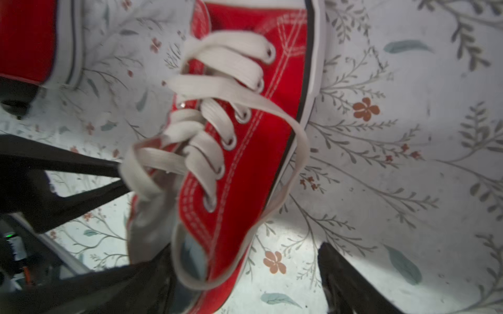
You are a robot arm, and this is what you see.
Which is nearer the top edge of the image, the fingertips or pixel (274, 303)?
the fingertips
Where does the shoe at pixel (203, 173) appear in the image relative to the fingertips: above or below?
above
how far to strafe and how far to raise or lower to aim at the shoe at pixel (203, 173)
left: 22 mm, then up: 43 mm
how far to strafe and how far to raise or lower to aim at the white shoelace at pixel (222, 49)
left: 14 mm, then up: 92 mm
